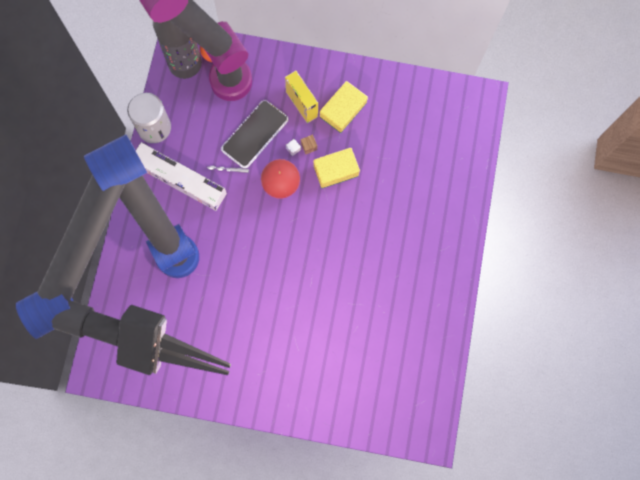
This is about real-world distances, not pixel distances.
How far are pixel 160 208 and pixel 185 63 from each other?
430mm

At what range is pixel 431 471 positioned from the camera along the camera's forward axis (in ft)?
7.95

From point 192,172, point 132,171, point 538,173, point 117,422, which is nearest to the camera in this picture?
point 132,171

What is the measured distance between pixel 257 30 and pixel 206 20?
42.60 inches

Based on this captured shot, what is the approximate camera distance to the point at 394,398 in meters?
1.64

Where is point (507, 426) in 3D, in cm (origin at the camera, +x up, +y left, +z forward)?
(-57.1, -57.4, 245.7)

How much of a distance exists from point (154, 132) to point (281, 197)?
30.3 centimetres

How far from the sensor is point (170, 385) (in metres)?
1.64

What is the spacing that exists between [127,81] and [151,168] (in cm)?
110.6

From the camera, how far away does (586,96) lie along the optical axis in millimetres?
2713

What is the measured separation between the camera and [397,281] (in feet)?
5.57

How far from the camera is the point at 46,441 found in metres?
2.43

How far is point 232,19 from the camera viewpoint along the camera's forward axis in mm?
2478

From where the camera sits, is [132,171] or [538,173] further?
[538,173]

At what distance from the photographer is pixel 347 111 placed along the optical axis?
174.9 cm

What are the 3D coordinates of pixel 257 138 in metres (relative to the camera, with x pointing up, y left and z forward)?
(0.222, 0.137, 1.757)

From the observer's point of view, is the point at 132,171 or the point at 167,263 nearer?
the point at 132,171

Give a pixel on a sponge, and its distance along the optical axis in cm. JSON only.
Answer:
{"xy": [336, 168], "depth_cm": 171.0}

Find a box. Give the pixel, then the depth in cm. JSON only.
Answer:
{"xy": [181, 177], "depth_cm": 170.0}
